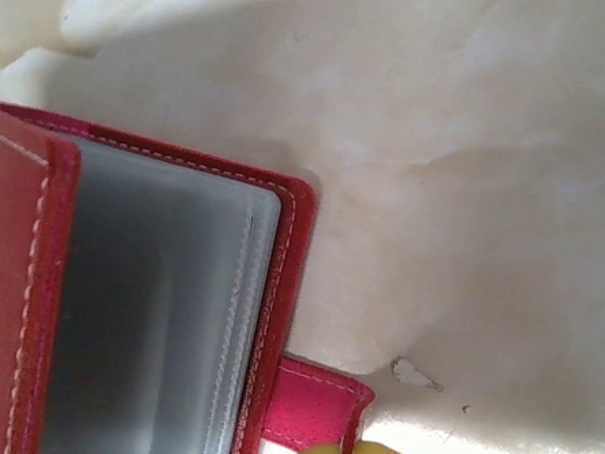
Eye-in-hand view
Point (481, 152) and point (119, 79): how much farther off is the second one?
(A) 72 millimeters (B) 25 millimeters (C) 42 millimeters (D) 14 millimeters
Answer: (B) 25 millimeters
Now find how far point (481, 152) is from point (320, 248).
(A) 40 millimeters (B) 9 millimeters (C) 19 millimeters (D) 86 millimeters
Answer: (A) 40 millimeters
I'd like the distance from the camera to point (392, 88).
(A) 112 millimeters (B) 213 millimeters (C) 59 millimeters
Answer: (A) 112 millimeters
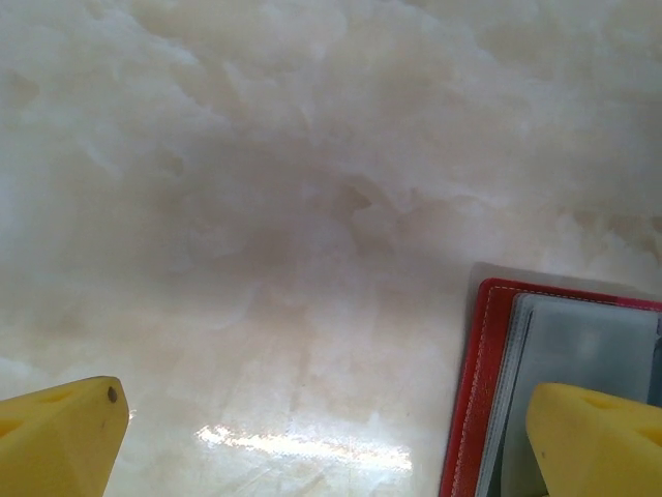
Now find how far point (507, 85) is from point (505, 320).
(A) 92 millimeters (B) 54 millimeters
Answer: (A) 92 millimeters
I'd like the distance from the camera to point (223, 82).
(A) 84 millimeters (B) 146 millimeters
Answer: (B) 146 millimeters
